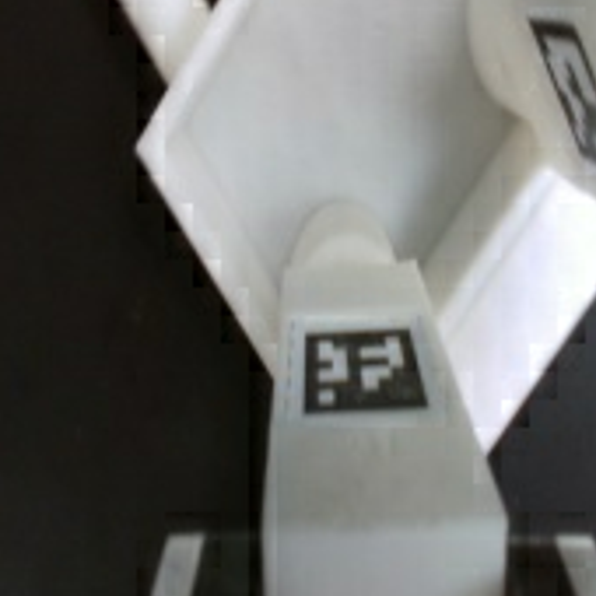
[request] Distance from the tagged white post at [369, 422] to the point at [222, 369]? Round it.
[reply] That's roughly 10 cm.
[request] Using depth, how far is the point at [82, 548] from the point at [447, 173]? Round it.
[reply] ~13 cm
[request] Which is nearest the camera out of the point at [82, 548] and the tagged white post at [369, 422]?
[reply] It looks like the tagged white post at [369, 422] is nearer.
[request] Compared with the point at [261, 471], is the point at [163, 113] farther from the camera? Reply YES or NO.
[reply] NO
[request] How far from the camera would you say the point at [222, 369] is? Round it.
[reply] I'd estimate 17 cm.
[request] Give me the depth of the point at [447, 173]. Round it.
[reply] Depth: 15 cm.
[request] What distance separates the point at [447, 531] from the camera? Round it.
[reply] Maybe 6 cm.
